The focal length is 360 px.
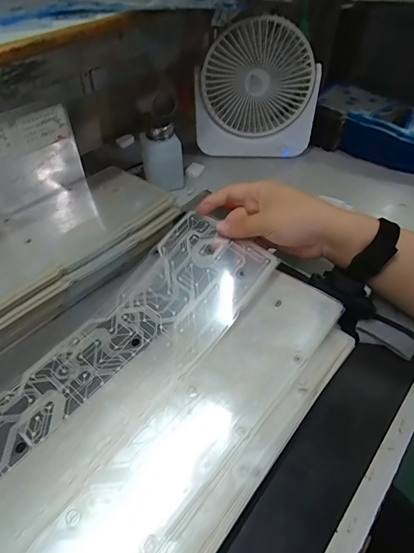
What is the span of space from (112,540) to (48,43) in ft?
1.21

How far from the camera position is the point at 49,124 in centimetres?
41.7

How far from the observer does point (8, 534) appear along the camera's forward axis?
9.88 inches

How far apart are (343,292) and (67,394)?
28.7 cm

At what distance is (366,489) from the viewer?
0.29 meters

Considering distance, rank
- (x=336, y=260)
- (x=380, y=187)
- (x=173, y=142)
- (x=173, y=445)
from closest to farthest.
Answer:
(x=173, y=445)
(x=336, y=260)
(x=173, y=142)
(x=380, y=187)

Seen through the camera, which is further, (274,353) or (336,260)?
(336,260)

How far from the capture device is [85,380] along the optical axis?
0.33m

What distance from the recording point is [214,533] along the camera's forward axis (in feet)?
0.83

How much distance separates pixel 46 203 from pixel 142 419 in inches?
11.66

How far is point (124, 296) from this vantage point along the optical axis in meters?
0.39

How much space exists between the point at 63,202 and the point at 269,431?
0.36m

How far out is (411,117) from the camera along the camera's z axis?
24.19 inches

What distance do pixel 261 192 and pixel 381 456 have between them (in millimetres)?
273

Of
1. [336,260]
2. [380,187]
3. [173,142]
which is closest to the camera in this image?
[336,260]

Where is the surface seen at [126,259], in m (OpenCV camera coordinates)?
(-0.097, -0.021, 0.436)

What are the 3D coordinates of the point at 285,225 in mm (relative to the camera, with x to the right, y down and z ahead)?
(80, -52, 366)

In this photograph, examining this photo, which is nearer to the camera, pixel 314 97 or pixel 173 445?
pixel 173 445

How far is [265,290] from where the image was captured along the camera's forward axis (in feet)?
1.25

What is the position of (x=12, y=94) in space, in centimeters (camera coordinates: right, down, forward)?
(-15.4, -14.4, 28.6)

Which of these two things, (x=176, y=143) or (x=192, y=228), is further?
(x=176, y=143)

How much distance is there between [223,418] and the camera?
0.999 ft

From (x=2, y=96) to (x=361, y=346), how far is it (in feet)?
1.30
